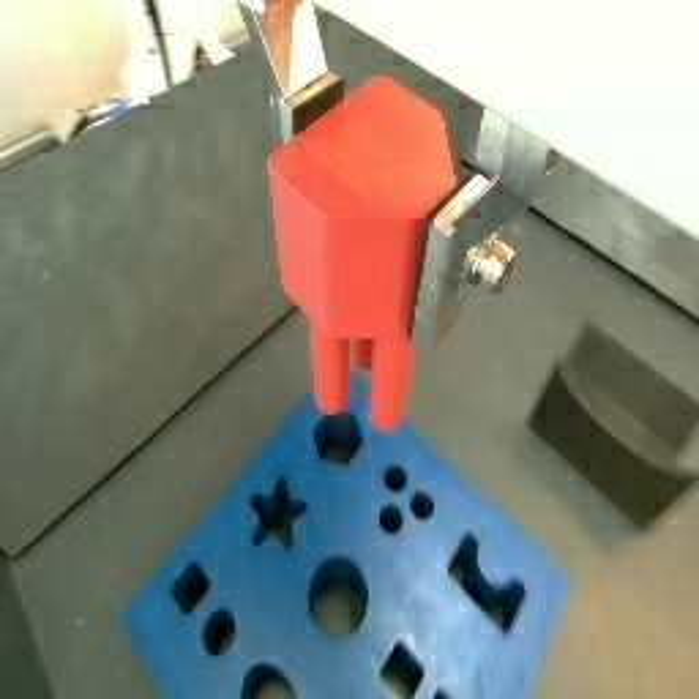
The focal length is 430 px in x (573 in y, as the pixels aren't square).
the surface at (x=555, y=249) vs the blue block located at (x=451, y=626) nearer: The blue block located at (x=451, y=626).
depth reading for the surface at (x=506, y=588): 12 in.
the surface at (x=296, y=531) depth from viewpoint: 13 in.
